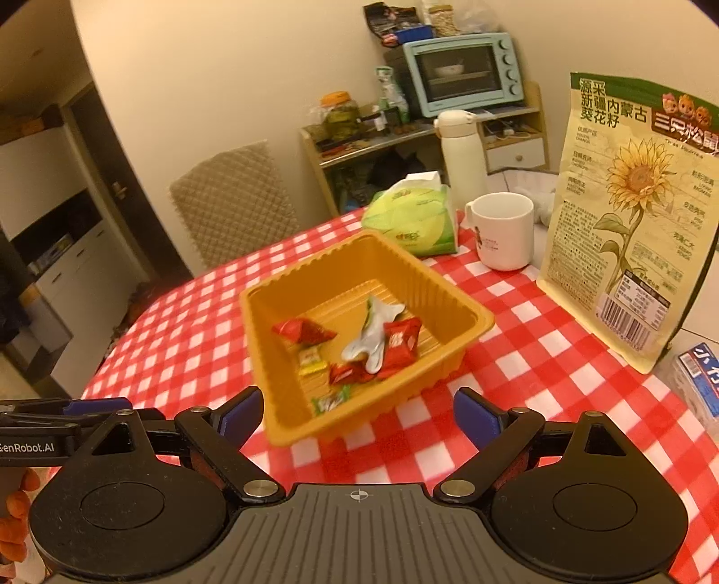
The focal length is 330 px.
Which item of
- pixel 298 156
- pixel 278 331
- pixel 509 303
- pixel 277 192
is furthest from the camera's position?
pixel 298 156

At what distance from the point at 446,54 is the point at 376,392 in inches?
48.62

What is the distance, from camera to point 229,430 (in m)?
0.10

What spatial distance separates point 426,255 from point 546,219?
206 millimetres

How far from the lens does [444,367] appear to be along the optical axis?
305 mm

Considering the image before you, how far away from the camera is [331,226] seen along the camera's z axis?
0.70m

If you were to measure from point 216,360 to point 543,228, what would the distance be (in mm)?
544

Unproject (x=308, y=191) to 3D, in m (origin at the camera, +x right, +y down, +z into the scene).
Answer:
(-0.225, -0.530, 1.416)

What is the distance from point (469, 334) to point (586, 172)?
0.22 m

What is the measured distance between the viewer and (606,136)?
0.23 m

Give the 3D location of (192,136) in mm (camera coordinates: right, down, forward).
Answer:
(-707, -736, 1152)

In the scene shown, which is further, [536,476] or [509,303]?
[509,303]

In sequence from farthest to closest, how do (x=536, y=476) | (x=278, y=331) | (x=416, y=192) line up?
(x=416, y=192)
(x=278, y=331)
(x=536, y=476)

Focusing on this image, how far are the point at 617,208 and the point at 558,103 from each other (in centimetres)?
104.3

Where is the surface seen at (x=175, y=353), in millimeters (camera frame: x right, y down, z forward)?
(-316, 73, 513)

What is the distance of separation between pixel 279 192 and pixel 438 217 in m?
0.92

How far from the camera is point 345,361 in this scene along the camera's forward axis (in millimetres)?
379

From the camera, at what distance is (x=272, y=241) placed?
50.36 inches

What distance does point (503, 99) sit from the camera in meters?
1.03

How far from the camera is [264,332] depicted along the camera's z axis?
403 millimetres

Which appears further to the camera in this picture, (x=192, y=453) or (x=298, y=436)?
(x=298, y=436)

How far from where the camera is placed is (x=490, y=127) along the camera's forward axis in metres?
1.10

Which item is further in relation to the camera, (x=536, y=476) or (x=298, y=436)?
(x=298, y=436)
